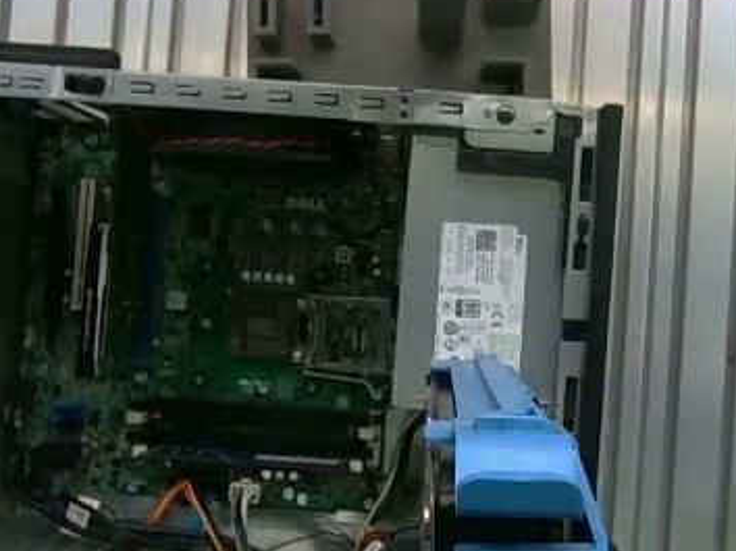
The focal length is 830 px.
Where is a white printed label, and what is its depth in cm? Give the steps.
Position in the image: (481, 260)
Endpoints: (439, 292), (522, 296)
Size in pixels = sqrt((522 - 439)^2 + (296 - 292)^2) = 83 px
Real size: about 4.1 cm
Distance = focal length * real size / size in pixels = 830 * 4.1 / 83 = 41.0 cm
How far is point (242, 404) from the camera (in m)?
0.542
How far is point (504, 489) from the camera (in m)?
0.116
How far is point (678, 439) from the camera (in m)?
0.570
